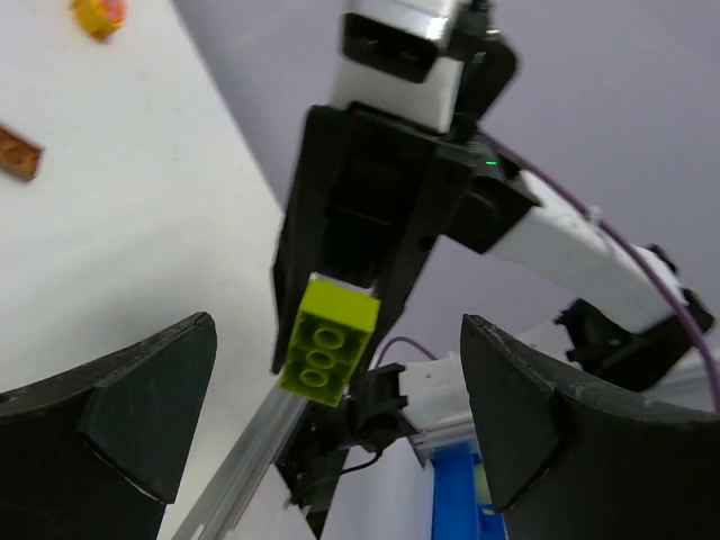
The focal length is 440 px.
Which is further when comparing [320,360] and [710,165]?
[710,165]

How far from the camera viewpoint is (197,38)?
28.48 inches

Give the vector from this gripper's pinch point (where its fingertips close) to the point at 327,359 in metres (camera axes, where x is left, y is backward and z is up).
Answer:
(0.006, -0.057, -0.023)

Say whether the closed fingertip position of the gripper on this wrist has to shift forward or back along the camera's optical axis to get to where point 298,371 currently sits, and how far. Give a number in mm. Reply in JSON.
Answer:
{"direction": "forward", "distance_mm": 65}

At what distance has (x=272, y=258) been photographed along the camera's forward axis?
0.659 meters

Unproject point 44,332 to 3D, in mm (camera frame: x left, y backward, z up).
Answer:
(229, -325, -43)

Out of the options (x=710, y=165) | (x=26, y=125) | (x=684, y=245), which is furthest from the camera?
(x=684, y=245)

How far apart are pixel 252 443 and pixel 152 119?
1.289ft

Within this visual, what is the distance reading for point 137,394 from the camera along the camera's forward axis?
0.096m

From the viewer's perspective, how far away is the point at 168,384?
11.2cm

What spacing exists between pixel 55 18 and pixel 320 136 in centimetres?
42.2

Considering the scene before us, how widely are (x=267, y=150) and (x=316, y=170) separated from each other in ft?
1.966

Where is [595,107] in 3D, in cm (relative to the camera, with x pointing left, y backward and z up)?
(-35.0, -62.6, 23.9)

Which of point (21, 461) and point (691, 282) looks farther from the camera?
point (691, 282)

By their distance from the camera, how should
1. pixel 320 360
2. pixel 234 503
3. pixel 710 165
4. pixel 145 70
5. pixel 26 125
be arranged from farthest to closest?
1. pixel 710 165
2. pixel 145 70
3. pixel 234 503
4. pixel 26 125
5. pixel 320 360

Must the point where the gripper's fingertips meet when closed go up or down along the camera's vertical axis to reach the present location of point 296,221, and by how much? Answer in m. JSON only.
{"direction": "up", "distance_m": 0.042}

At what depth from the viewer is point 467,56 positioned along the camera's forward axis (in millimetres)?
187

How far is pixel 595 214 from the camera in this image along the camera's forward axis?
0.362 metres

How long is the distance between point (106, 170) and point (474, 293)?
1.937 feet

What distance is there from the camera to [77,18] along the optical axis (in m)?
0.465

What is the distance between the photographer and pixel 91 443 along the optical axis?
3.15 inches

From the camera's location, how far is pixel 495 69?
261 mm

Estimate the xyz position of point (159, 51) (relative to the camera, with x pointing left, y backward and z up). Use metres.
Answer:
(0.256, -0.582, 0.297)

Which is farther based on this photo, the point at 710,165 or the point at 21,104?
the point at 710,165

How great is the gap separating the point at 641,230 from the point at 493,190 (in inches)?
20.05

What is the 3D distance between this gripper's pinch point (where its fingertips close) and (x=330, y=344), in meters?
0.048
